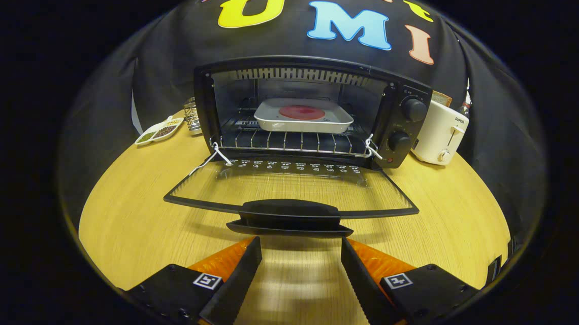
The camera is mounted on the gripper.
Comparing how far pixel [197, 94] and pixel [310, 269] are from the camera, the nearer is pixel [310, 269].
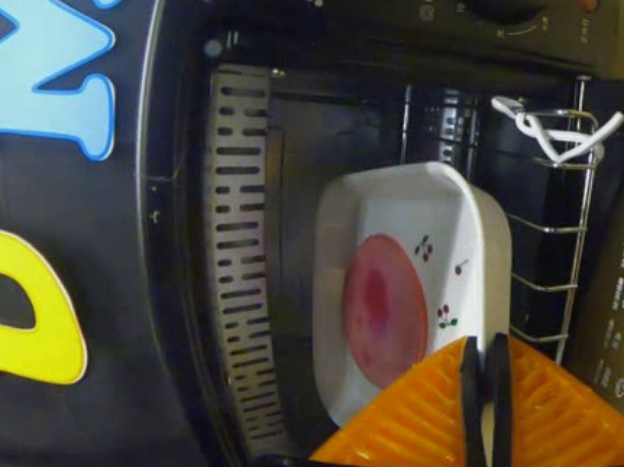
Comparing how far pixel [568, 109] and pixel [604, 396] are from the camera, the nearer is pixel [568, 109].
